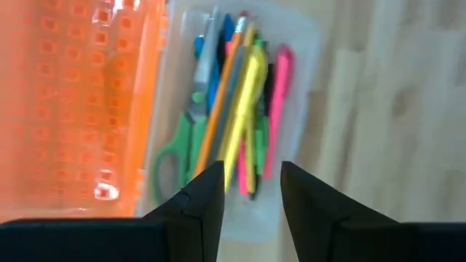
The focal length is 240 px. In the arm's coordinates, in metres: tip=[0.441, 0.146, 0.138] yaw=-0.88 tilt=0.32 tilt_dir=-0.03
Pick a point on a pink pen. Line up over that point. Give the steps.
Pink pen: pixel (285, 57)
Spot straight below the gripper: (220, 141)
Gap right in the picture ≈ 0.064 m
Gap up in the picture ≈ 0.078 m
Picture right, in the arm's axes = (cos(yaw), sin(yaw)) = (cos(-0.88), sin(-0.88)) = (0.637, -0.771)
Picture up, in the arm's axes = (-sin(yaw), cos(yaw)) = (0.771, 0.637)
Move = gap right × picture right + gap up × picture up = 0.064 × (0.637, -0.771) + 0.078 × (0.771, 0.637) = (0.101, 0.000) m
New position = tip + move = (0.441, 0.146) + (0.101, 0.000) = (0.542, 0.146) m
Length of the move = √(0.101² + 0.000²) = 0.101 m
Lined up already (within 0.02 m)? 0.101 ≥ 0.02, so no
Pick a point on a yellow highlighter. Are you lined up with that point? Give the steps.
Yellow highlighter: pixel (256, 65)
Spot straight below the gripper: (220, 141)
Gap right in the picture ≈ 0.031 m
Gap up in the picture ≈ 0.067 m
Picture right, in the arm's axes = (cos(yaw), sin(yaw)) = (cos(-0.88), sin(-0.88)) = (0.637, -0.771)
Picture up, in the arm's axes = (-sin(yaw), cos(yaw)) = (0.771, 0.637)
Move = gap right × picture right + gap up × picture up = 0.031 × (0.637, -0.771) + 0.067 × (0.771, 0.637) = (0.071, 0.019) m
New position = tip + move = (0.441, 0.146) + (0.071, 0.019) = (0.512, 0.165) m
Length of the move = √(0.071² + 0.019²) = 0.073 m
Lined up (within 0.02 m)? 0.073 ≥ 0.02, so no
